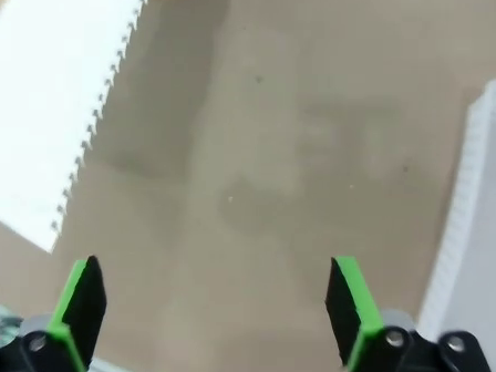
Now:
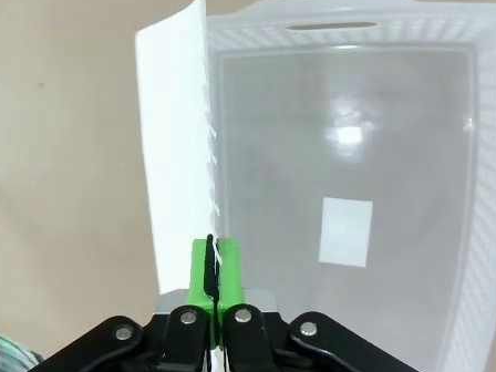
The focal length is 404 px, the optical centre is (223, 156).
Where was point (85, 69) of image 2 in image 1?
[329, 82]
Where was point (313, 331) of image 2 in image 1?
on the gripper
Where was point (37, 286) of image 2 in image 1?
[171, 298]
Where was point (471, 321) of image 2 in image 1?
out of view
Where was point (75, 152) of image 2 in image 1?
[293, 162]
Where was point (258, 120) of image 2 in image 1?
[490, 172]
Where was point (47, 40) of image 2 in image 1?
[279, 36]
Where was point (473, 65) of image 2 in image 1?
out of view
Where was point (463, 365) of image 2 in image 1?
out of view
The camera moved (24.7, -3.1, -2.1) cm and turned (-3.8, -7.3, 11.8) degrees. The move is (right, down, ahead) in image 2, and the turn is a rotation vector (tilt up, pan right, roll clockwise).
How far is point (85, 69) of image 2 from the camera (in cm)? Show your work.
In image 1: (329, 82)
Lens distortion: too large to triangulate
Estimated depth ~ 35.2 cm
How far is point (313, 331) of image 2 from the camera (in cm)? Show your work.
In image 1: it moves with the camera, so can't triangulate
Estimated depth ~ 8.9 cm
